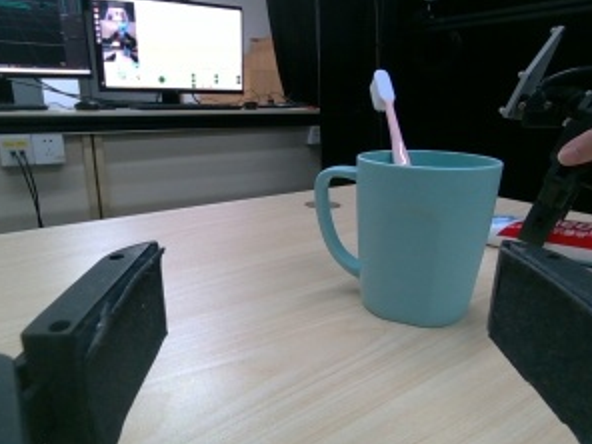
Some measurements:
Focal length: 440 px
Planning a pinch grasp: is the teal cup at x=427, y=203 narrower than the 25 centimetres finger gap? True or false? -> True.
quick check: the toothbrush at x=383, y=93 or the teal cup at x=427, y=203 closer to cam? -> The teal cup.
